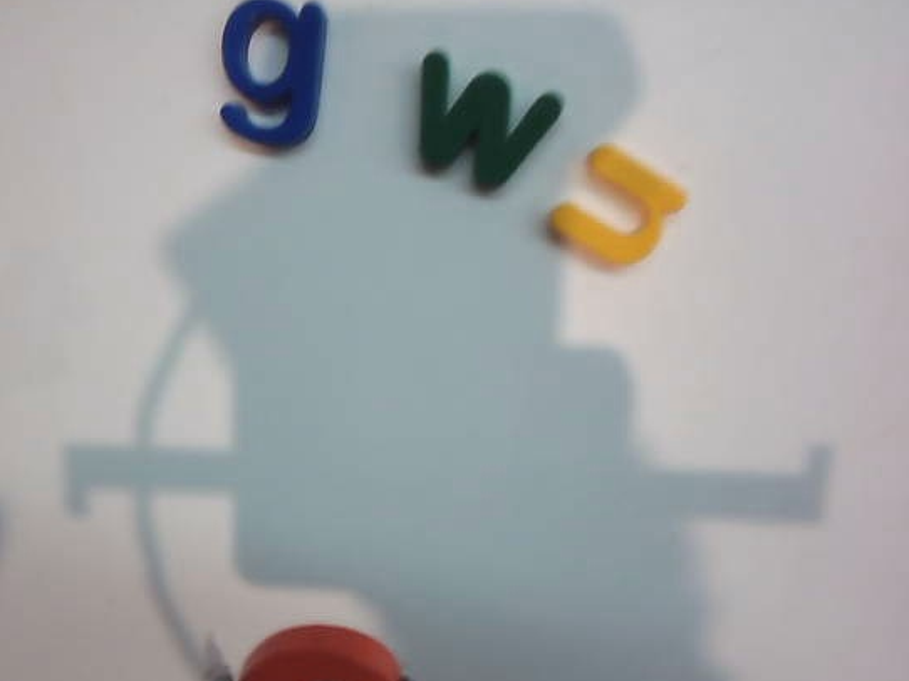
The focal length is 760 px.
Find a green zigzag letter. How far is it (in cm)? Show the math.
Pixel: (478, 119)
Edge pixels: (421, 105), (533, 146)
Apparent size = sqrt((533 - 421)^2 + (146 - 105)^2) = 119 px
Real size: about 2.7 cm
Depth = focal length * real size / apparent size = 760 * 2.7 / 119 = 17.2 cm
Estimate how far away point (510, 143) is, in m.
0.171
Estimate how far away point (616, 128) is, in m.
0.172
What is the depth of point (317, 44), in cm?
17.2
